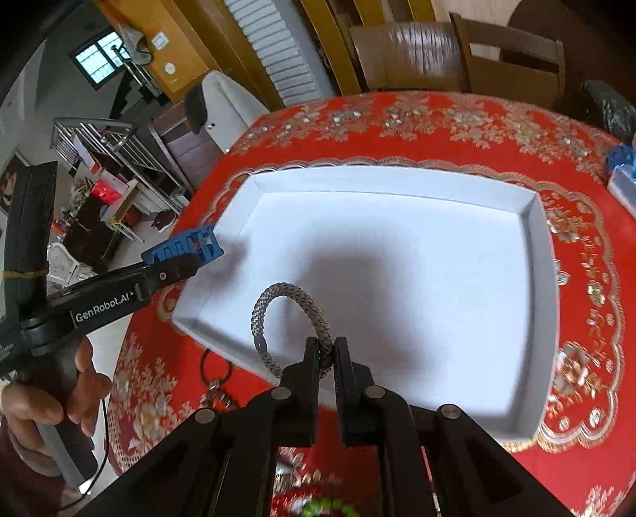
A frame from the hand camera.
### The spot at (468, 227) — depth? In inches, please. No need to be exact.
8in

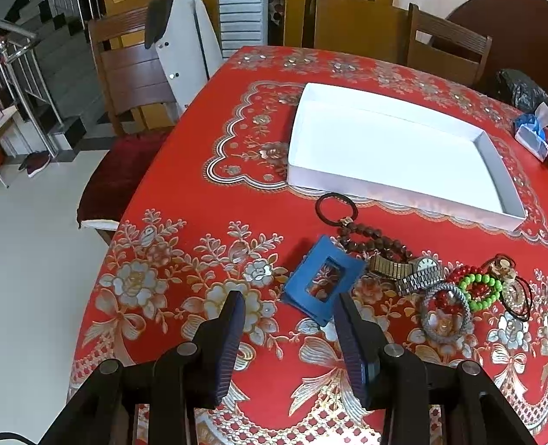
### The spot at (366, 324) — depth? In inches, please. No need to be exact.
4in

